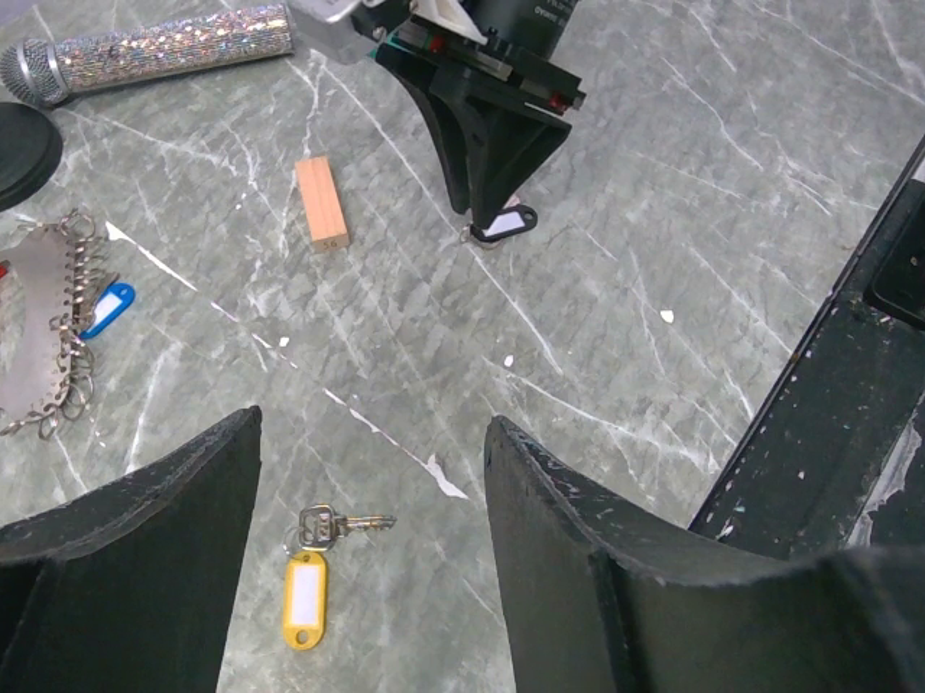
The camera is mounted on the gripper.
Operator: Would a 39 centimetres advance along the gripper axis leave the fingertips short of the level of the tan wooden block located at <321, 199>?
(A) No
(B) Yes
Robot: A
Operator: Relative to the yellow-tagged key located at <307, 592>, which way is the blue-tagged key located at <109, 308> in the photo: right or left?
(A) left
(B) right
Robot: A
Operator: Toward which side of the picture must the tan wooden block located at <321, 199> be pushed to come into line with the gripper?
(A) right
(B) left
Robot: A
